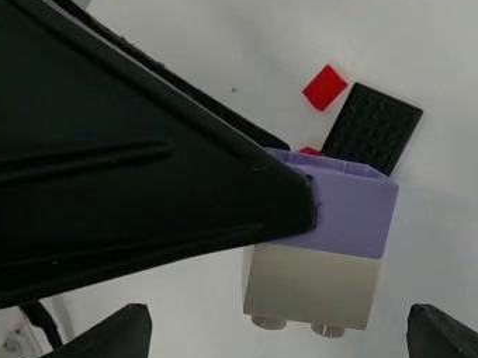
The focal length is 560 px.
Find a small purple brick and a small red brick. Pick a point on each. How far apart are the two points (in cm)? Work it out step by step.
Small purple brick: pixel (353, 195), depth ~ 12.9 cm
Small red brick: pixel (328, 83), depth ~ 33.5 cm
Gap in the image plane ~ 8.4 cm
Depth gap = 33.5 - 12.9 = 20.6 cm
Total distance = sqrt(gap in the image plane**2 + depth gap**2) = sqrt(8.4**2 + 20.6**2) = 22.2 cm
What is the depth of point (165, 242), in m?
0.119
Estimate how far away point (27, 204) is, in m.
0.110
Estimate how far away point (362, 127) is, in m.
0.326
